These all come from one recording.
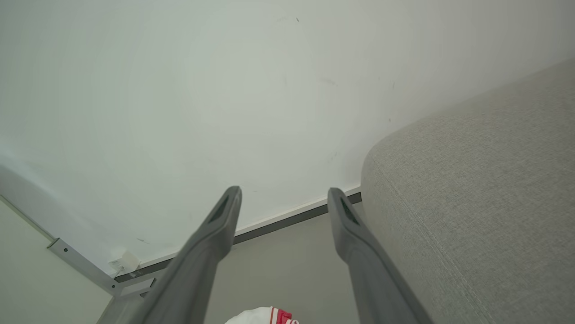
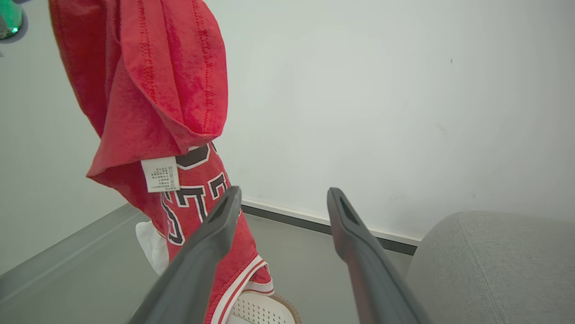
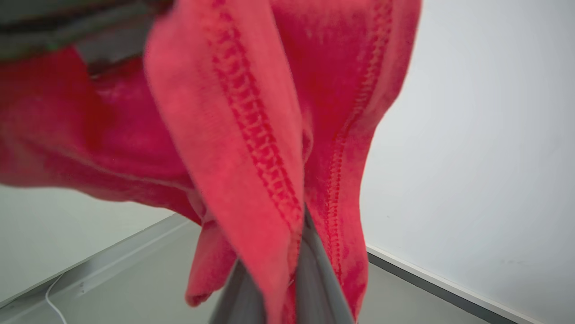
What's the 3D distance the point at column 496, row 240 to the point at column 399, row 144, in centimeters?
31.4 cm

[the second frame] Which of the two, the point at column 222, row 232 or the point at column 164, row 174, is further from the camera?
the point at column 164, row 174

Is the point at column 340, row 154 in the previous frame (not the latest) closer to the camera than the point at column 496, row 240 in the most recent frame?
no

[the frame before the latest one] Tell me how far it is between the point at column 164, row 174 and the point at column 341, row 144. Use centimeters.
58.3 cm

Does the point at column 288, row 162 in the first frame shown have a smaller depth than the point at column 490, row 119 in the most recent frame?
no

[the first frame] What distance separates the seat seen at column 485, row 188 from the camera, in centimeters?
22.8 cm

